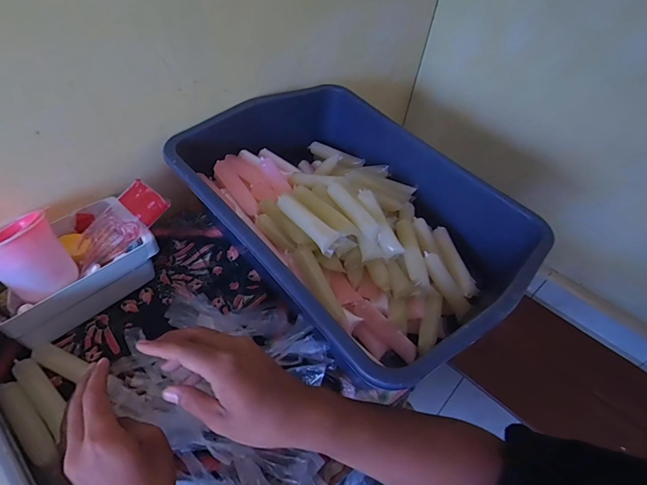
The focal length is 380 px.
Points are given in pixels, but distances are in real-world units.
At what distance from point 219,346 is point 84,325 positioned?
28.8cm

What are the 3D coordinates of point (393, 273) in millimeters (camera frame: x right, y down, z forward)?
(100, 45, 541)

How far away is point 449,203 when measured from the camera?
0.608m

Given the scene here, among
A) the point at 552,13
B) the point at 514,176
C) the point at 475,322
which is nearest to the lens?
the point at 475,322

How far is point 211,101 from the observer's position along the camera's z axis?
582 millimetres

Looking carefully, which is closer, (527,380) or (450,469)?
(450,469)

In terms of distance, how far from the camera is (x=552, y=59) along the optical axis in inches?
25.07

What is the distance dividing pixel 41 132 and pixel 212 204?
210 millimetres

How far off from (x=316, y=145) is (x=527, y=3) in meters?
0.425

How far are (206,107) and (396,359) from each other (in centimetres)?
46.6

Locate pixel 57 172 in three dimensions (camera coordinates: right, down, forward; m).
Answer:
(-0.335, -0.088, 0.478)

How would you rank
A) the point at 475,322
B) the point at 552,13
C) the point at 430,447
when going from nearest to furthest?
the point at 430,447
the point at 475,322
the point at 552,13

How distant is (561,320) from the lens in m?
1.040

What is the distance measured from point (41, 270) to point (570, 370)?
3.761 ft

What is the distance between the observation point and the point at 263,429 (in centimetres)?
32.0

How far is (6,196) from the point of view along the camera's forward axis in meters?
0.441

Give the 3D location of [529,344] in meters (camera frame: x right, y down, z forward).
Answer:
(0.551, 0.274, 1.015)

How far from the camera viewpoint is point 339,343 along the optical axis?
1.261 feet

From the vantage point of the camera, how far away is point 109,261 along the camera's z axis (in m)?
0.497

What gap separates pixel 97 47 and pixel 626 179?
0.982 metres

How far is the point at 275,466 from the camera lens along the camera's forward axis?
414mm

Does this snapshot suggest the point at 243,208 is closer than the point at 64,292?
No
